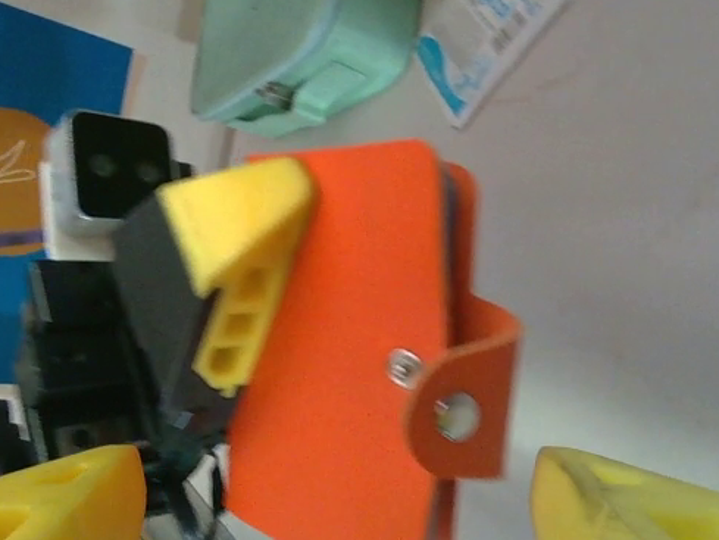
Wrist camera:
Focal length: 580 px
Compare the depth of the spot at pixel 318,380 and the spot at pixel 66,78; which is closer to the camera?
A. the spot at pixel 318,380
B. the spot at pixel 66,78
A. the spot at pixel 318,380
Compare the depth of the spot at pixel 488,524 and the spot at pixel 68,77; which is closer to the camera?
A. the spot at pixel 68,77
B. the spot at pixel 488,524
B. the spot at pixel 488,524
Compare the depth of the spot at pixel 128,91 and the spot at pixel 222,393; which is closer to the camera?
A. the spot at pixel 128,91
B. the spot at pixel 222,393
B. the spot at pixel 222,393
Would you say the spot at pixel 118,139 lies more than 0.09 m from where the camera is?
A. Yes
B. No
A. Yes
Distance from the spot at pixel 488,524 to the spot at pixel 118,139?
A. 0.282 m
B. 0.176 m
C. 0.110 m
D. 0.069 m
A. 0.282 m
